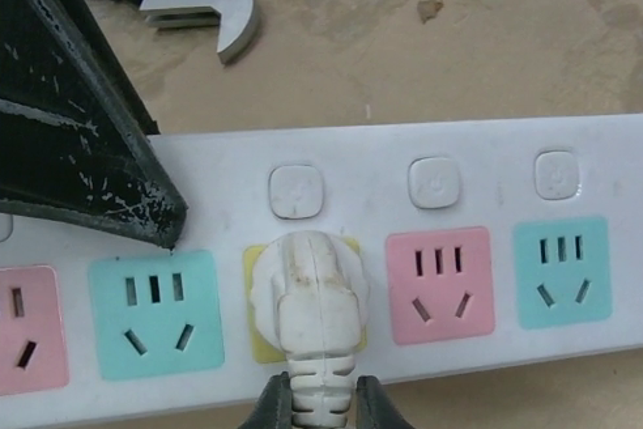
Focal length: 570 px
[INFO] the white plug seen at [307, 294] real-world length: 49 millimetres
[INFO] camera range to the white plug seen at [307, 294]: 134 millimetres
